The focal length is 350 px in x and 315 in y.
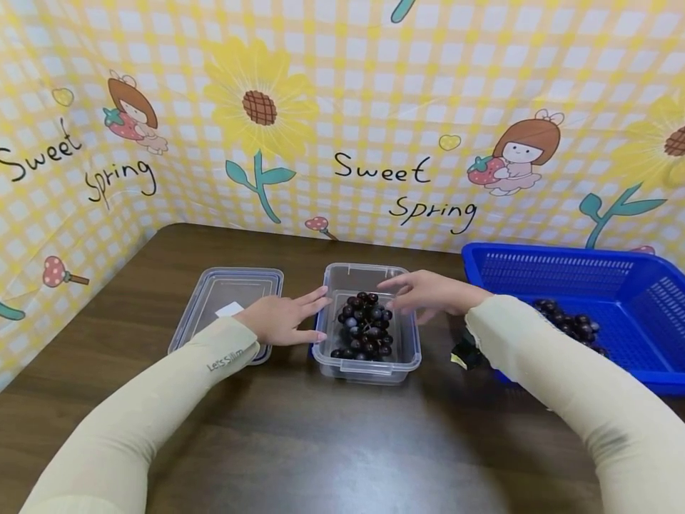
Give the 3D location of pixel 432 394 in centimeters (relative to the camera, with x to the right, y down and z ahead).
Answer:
(12.4, 21.3, 48.5)

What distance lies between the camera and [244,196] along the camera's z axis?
0.675 meters

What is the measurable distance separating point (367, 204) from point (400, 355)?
0.298 metres

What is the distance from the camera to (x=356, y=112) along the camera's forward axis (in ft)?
1.646

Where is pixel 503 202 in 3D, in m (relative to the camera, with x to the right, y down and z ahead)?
(0.284, -0.107, 0.618)

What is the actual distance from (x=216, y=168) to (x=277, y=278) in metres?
0.248

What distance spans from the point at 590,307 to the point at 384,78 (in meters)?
0.570

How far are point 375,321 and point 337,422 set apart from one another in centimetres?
15.7

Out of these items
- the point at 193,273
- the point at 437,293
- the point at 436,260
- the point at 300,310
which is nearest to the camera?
the point at 437,293

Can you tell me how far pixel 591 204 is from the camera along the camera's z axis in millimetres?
609

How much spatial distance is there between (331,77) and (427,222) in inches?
13.09

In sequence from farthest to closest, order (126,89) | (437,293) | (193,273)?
(193,273), (126,89), (437,293)

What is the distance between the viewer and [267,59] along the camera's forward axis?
46.6cm

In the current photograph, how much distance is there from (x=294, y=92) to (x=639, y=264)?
64.3cm

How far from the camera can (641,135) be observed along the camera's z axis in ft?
1.665

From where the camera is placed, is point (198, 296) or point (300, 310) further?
point (198, 296)

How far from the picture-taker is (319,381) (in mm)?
494

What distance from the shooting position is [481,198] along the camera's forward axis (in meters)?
0.620

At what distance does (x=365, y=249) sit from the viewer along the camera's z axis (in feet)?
2.475

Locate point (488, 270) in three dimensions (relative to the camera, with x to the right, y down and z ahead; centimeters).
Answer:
(25.6, 2.6, 61.7)

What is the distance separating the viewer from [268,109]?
1.731 ft

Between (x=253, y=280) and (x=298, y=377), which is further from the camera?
(x=253, y=280)
